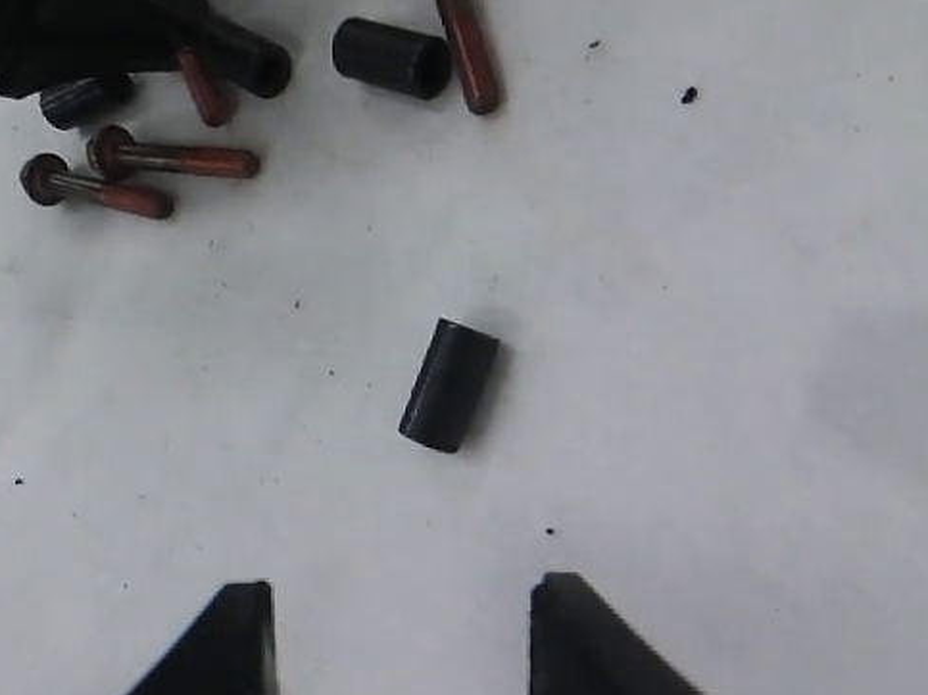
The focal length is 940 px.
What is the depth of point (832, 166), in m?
0.222
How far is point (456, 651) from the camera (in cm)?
26.0
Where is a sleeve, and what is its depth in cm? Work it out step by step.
Pixel: (450, 384)
Edge pixels: (428, 446), (472, 329)
Size in the image = sqrt((472 - 428)**2 + (446 - 329)**2) = 125 px
True size ~ 3.4 cm
Depth = focal length * true size / size in the image = 940 * 3.4 / 125 = 25.6 cm
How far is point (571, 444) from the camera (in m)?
0.249
